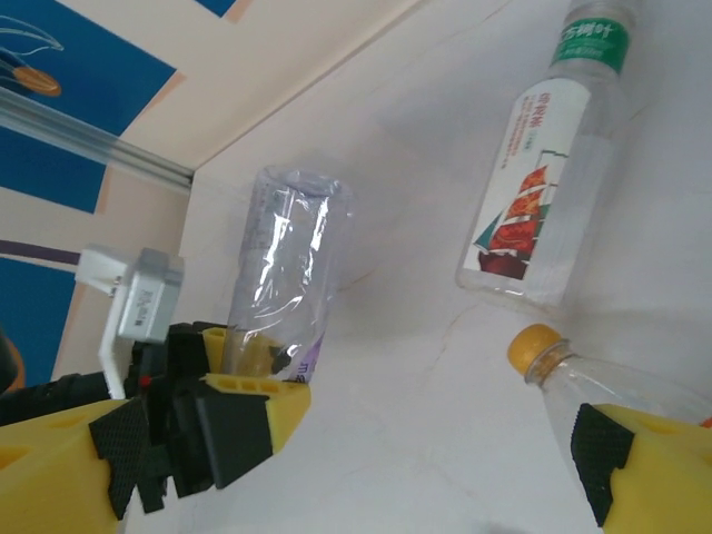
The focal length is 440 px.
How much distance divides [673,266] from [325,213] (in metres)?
0.19

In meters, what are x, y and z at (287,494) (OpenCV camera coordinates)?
(-0.061, 0.211, 0.403)

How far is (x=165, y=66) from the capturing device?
595 mm

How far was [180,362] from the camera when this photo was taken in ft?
0.93

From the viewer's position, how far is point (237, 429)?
0.23m

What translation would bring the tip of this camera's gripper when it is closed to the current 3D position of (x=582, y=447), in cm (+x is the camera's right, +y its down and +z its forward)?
(4.7, 0.5, -0.2)

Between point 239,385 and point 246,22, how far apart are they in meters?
0.46

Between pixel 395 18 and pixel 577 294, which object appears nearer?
pixel 577 294

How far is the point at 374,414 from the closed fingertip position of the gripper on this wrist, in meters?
0.28

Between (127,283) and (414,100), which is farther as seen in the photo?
(414,100)

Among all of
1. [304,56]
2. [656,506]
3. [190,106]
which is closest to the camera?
[656,506]

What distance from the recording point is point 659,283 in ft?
0.77

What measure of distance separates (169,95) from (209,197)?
6.53 inches

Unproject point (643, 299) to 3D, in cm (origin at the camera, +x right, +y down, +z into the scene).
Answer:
(16.0, 1.8, 23.9)

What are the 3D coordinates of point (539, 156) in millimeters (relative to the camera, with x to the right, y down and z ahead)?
(101, -60, 236)

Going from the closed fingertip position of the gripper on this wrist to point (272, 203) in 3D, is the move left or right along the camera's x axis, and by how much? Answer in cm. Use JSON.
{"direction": "left", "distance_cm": 4.4}

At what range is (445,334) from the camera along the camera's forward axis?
0.33 meters

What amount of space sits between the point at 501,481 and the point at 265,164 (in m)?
0.49

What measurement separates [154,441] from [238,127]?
59.6cm

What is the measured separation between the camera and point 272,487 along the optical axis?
1.383 ft

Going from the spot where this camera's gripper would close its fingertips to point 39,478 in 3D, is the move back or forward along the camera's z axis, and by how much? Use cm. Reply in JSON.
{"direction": "back", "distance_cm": 2.9}

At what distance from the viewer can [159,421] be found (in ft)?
0.76

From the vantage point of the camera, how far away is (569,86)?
9.38 inches

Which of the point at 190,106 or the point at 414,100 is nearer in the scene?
the point at 414,100

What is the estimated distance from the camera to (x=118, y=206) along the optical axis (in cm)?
78.2

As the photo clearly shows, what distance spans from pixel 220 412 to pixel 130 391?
0.162 ft

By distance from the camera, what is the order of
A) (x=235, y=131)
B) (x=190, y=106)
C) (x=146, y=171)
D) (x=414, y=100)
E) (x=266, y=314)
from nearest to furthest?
(x=266, y=314) < (x=414, y=100) < (x=190, y=106) < (x=235, y=131) < (x=146, y=171)
